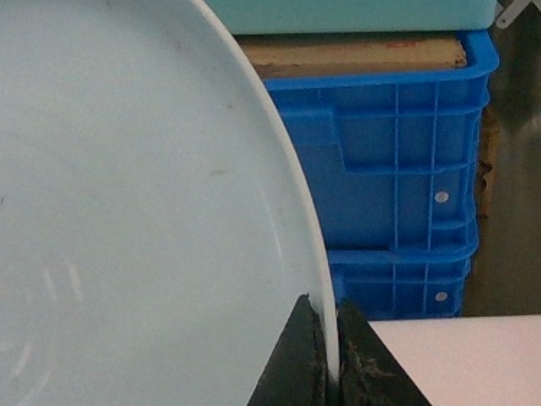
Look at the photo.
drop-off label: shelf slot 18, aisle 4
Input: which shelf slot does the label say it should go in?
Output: slot 18
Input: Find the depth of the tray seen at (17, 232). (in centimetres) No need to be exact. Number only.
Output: 13
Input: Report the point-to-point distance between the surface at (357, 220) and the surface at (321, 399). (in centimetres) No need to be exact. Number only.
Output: 39
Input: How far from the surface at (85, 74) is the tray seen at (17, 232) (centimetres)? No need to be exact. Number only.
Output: 4
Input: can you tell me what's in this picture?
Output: a big pale round plate-like object fills the left side, held at its edge by dark gripper fingers, with stacked blue plastic crates behind it and a pale pinkish surface at the lower right.
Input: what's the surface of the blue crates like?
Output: they have raised ribs that form a grid on the side.
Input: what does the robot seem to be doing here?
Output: it seems to be gripping or handling a plate-like object by its rim.
